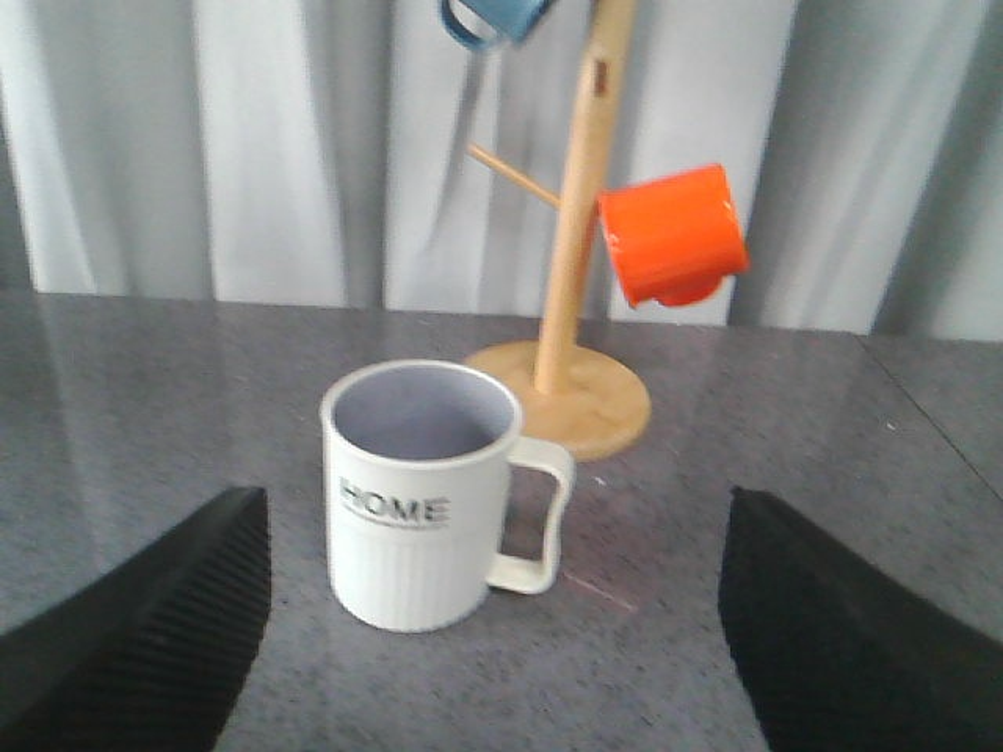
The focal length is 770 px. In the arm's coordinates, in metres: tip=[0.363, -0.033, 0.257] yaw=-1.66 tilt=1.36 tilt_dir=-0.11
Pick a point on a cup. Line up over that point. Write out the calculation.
Cup: at (423, 442)
Where the gripper would land: below the image
Gap right in the image ≈ -0.030 m
Gap up in the image ≈ 0.214 m
Image right, in the arm's axes = (cos(yaw), sin(yaw)) = (cos(-1.66), sin(-1.66)) = (-0.089, -0.996)
Image up, in the arm's axes = (-sin(yaw), cos(yaw)) = (0.996, -0.089)
Move = gap right × image right + gap up × image up = -0.030 × (-0.089, -0.996) + 0.214 × (0.996, -0.089) = (0.216, 0.011) m
Target = tip + move = (0.363, -0.033) + (0.216, 0.011) = (0.579, -0.022) m
Distance to move = √(0.216² + 0.011²) = 0.216 m
Lined up already (within 0.02 m)? 0.216 ≥ 0.02, so no
